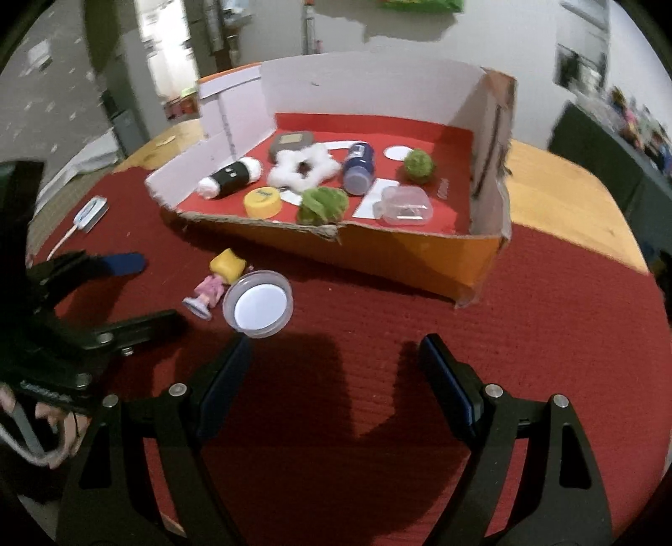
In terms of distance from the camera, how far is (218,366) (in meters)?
0.086

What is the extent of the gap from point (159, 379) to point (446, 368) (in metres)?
0.171

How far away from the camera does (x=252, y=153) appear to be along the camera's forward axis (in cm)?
27.4

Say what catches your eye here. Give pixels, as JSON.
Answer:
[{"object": "doll", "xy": [216, 284]}]

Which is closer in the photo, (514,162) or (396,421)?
(396,421)

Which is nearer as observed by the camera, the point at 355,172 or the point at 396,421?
the point at 396,421

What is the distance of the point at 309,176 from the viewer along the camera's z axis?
8.68 inches

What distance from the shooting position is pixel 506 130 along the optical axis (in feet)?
0.386

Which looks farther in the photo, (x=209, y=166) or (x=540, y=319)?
(x=209, y=166)

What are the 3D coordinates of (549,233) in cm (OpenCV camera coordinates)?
(21.2, -4.1, 18.6)

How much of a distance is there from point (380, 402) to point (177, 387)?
0.323 ft

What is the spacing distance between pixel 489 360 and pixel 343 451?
97mm

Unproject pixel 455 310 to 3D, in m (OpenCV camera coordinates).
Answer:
(0.077, 0.022, 0.151)

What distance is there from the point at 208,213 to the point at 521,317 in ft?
0.882

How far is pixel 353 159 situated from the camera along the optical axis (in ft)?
0.663

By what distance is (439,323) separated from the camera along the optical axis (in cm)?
14.8

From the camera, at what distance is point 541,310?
14.0cm

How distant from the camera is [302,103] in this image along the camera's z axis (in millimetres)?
275
